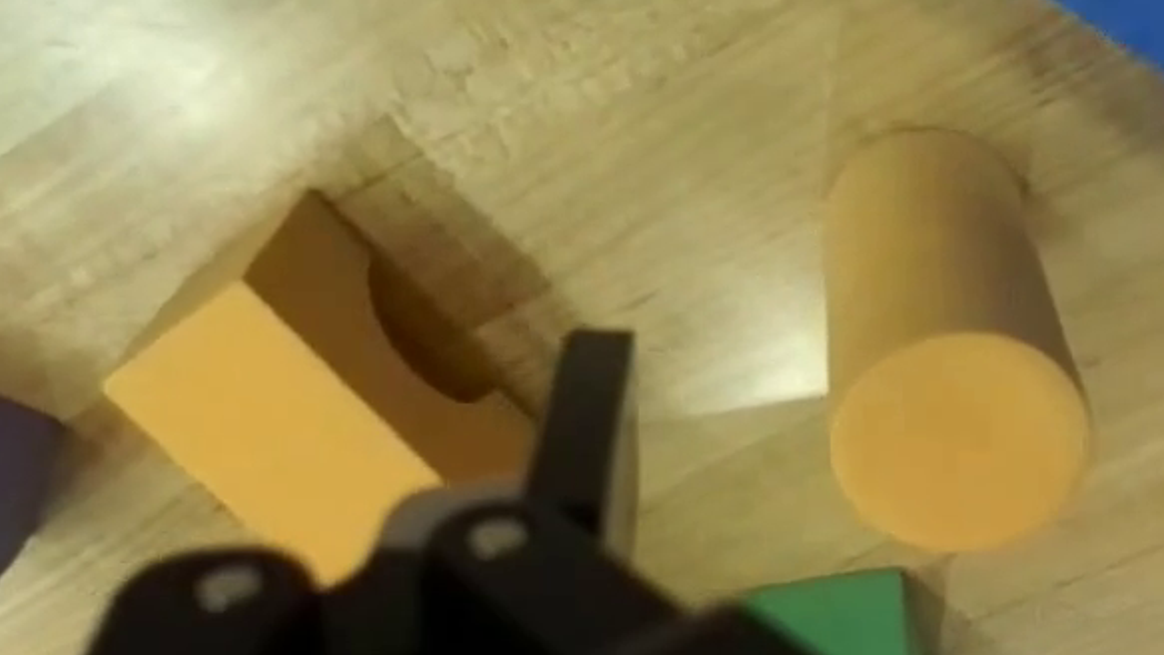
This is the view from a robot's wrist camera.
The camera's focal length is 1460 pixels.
Give me the width of the cylinder at (957, 394), please.

0.035 m.

Tell me how far into the scene the cylinder at (957, 394) sits, measured from the camera.

0.206 m.

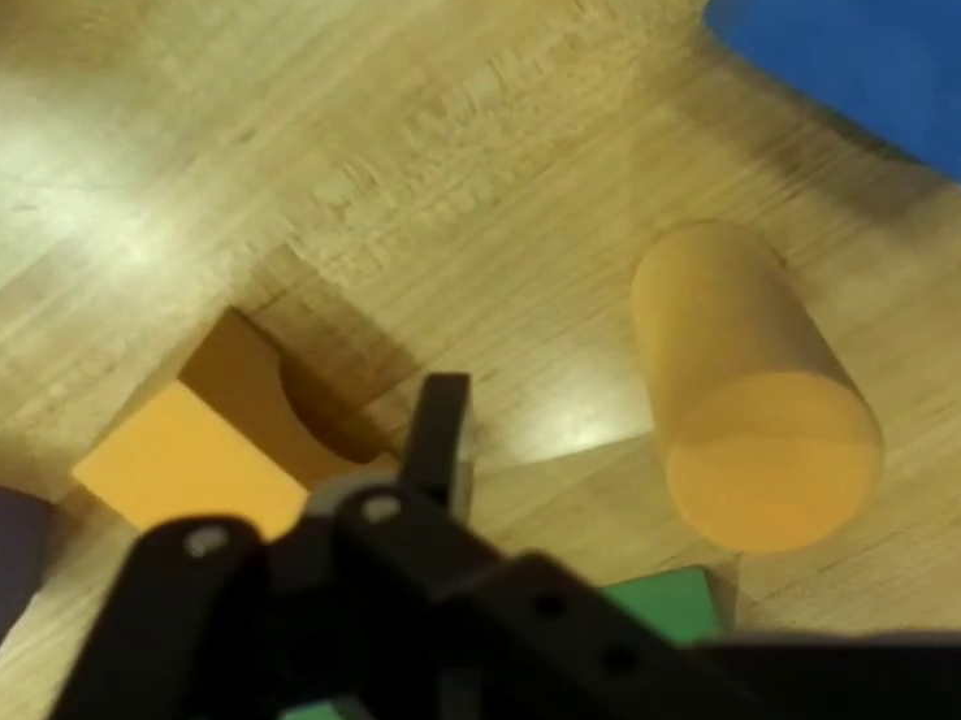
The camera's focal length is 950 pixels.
Tell me how far into the scene the cylinder at (767, 432) sits, measured from the camera.

0.162 m.

